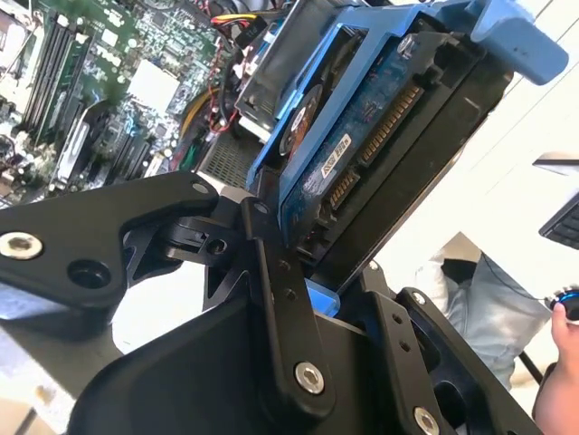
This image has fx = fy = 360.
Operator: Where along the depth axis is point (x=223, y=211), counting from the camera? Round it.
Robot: About 11 centimeters.
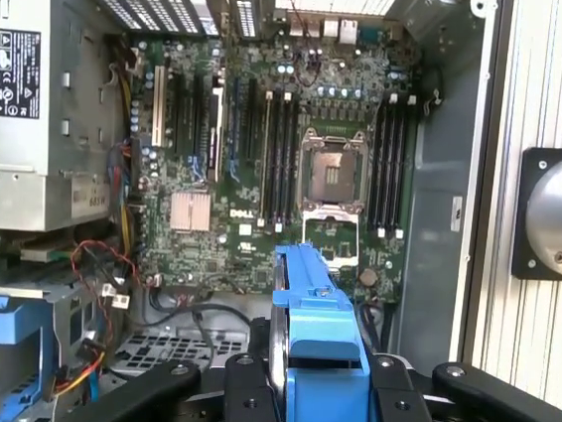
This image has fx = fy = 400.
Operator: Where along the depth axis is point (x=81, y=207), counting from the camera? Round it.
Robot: About 36 centimeters.
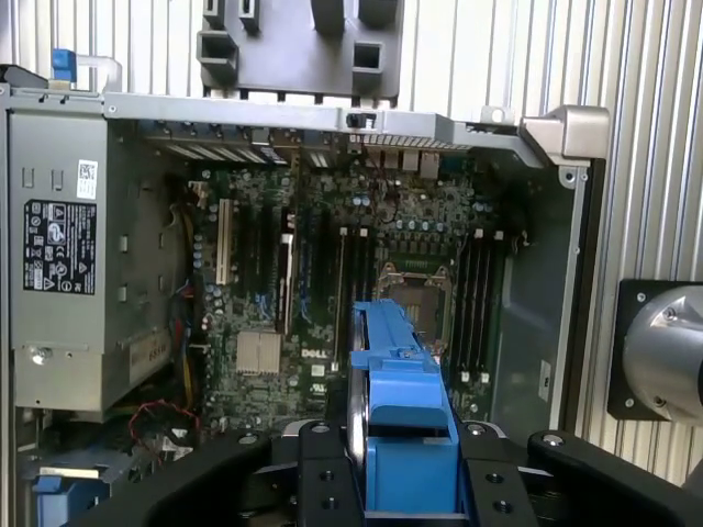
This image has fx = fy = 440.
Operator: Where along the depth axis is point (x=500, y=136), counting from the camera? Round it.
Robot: About 31 centimeters.
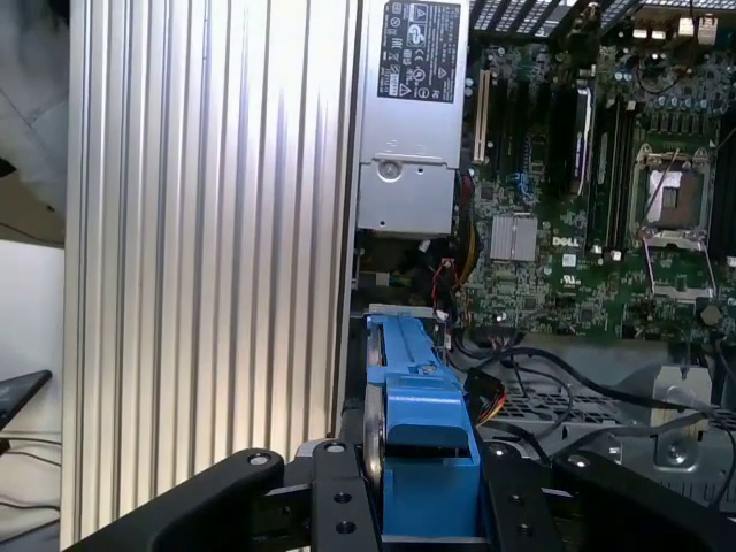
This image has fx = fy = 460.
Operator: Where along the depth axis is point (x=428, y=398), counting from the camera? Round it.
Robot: About 11 centimeters.
